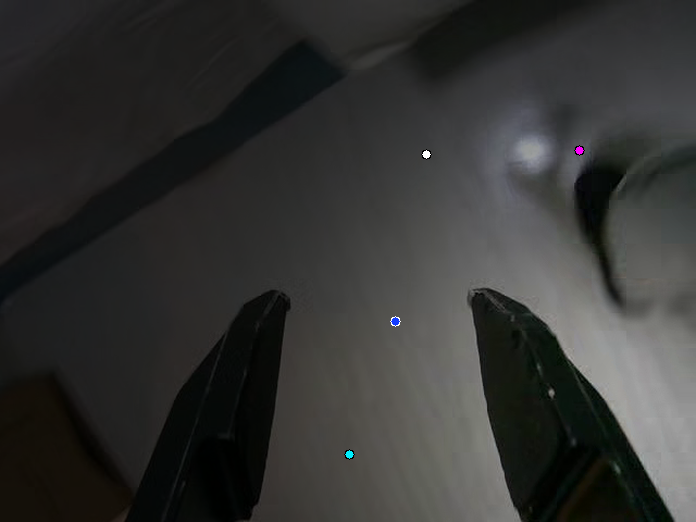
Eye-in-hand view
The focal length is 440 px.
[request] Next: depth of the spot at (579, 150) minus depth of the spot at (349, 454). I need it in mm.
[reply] -262
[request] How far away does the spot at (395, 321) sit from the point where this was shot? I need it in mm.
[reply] 799
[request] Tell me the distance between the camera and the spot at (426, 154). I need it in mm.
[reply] 726
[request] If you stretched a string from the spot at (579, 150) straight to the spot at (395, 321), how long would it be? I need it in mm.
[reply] 398
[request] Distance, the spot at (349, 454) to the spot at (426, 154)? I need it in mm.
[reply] 594
